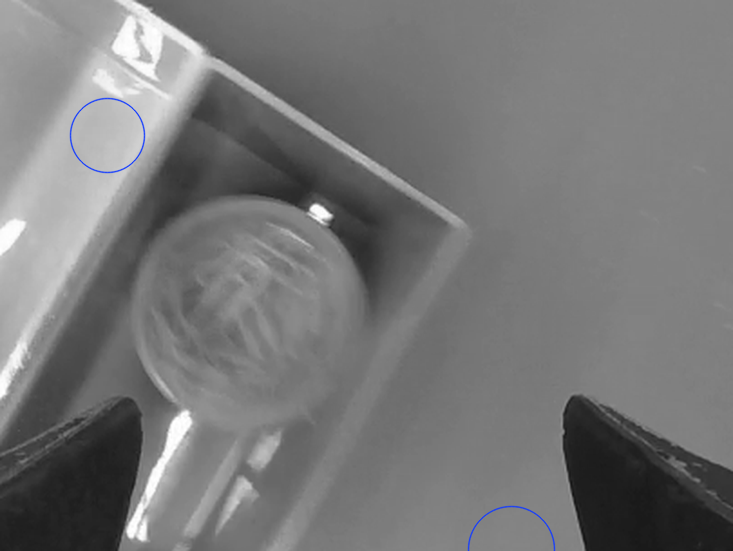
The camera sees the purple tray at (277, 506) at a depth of 185 millimeters.
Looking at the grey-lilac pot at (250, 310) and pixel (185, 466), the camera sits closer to the grey-lilac pot at (250, 310).
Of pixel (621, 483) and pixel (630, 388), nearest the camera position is pixel (621, 483).
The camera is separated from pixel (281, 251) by 191 millimeters.
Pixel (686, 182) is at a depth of 281 millimeters.
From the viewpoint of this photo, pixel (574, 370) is 273 millimeters away.
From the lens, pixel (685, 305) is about 284 millimeters away.
